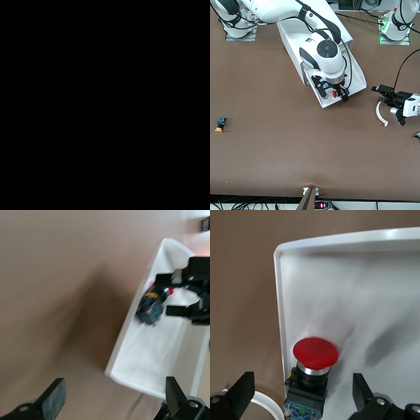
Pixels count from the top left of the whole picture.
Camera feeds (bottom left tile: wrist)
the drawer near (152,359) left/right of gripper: right
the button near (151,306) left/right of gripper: right
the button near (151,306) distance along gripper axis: 4.5 inches
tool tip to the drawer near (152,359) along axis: 6.8 inches
